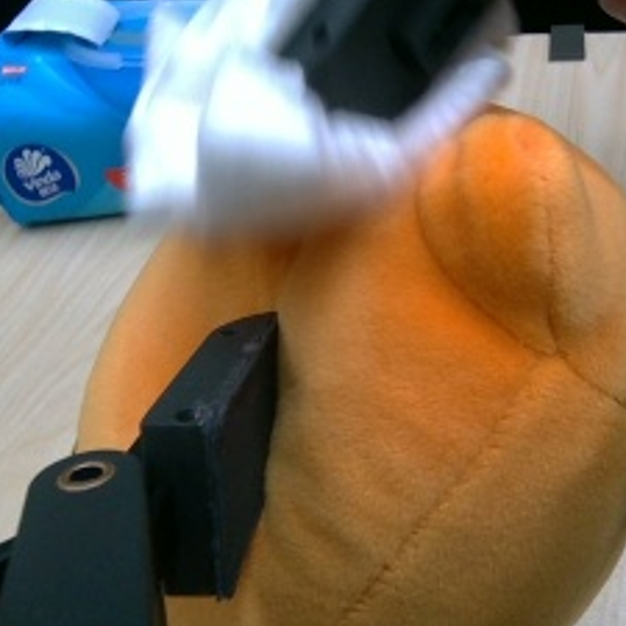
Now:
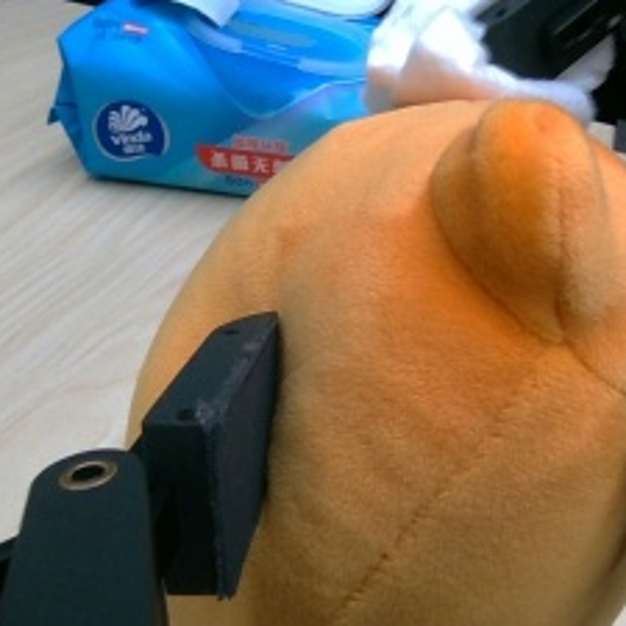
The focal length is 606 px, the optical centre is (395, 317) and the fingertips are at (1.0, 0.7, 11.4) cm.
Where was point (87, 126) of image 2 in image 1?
out of view
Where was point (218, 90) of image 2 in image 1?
[107, 111]
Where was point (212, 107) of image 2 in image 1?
[107, 129]
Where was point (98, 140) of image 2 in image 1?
[13, 190]
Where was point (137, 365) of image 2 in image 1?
[82, 407]
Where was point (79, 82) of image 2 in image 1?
out of view
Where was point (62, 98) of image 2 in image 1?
out of view
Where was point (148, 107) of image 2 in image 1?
[47, 145]
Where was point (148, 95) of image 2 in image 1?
[43, 135]
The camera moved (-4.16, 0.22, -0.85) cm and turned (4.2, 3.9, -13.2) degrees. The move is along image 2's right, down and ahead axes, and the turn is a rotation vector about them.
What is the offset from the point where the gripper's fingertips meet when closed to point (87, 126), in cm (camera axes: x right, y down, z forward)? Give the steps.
Same point in image 1: out of view, so can't triangulate
Depth by eye ≈ 27.9 cm
Right of the camera ≈ -14.3 cm
Down from the camera ≈ -8.9 cm
Offset = (right, down, depth) - fingertips = (-14.3, -8.9, 27.9) - (1.0, 0.7, 11.4) = (-15.3, -9.6, 16.5) cm
If I closed now, would that point be between the fingertips? no
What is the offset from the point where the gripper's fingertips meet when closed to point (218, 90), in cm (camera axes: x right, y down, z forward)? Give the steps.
Same point in image 1: (107, 111)
Lens distortion: small
Without the rotation = (107, 111) rotated by (-4.2, -3.9, 13.2) degrees = (114, 89)
Parallax in x = 114 - 218 = -104 px
Pixels from centre = 114 - 395 = -281 px
Depth = (focal length · move right - pixels from centre · move ahead) / parallax = (606 · (-4.16) - (-281) · (-0.85)) / (-104) = (-2520.96 - 238.85) / (-104) = -2759.81 / (-104) = 26.5 cm
Right of the camera = (x - centre x) · depth / focal length = (218 - 395) · 26.5 / 606 = -7.7 cm
Down from the camera = (y - centre y) · depth / focal length = (90 - 317) · 26.5 / 606 = -9.9 cm
Offset = (right, down, depth) - fingertips = (-7.7, -9.9, 26.5) - (1.0, 0.7, 11.4) = (-8.7, -10.6, 15.1) cm
If I closed now, would that point be between the fingertips? no
